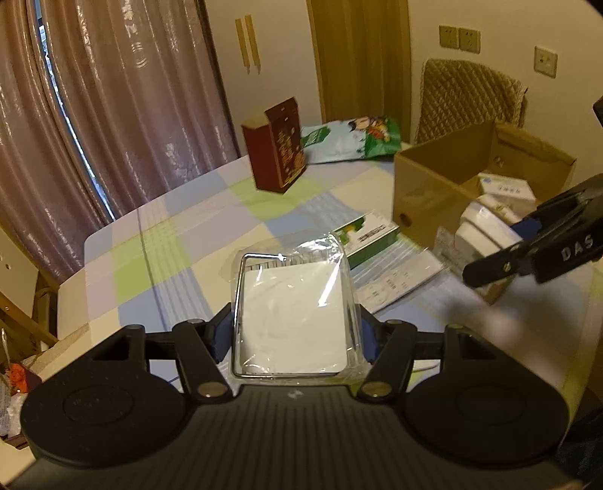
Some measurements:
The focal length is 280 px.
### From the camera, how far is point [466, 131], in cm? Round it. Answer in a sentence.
Along the camera's viewing axis, point [466, 131] is 41 centimetres out.

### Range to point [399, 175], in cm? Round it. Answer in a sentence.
Point [399, 175] sits 36 centimetres from the camera.

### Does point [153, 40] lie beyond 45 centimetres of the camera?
Yes

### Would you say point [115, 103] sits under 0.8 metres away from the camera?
No

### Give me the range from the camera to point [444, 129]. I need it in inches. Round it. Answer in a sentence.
Looking through the camera, point [444, 129] is about 35 inches away.

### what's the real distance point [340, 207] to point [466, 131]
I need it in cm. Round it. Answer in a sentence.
The direct distance between point [340, 207] and point [466, 131] works out to 28 centimetres.

